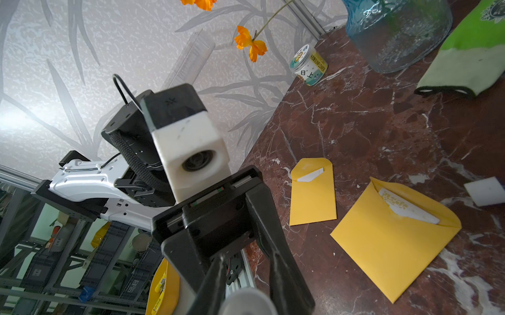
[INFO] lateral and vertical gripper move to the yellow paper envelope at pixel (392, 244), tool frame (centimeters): right by 19.1, down by 11.2
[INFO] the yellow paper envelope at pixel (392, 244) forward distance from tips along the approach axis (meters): 0.102
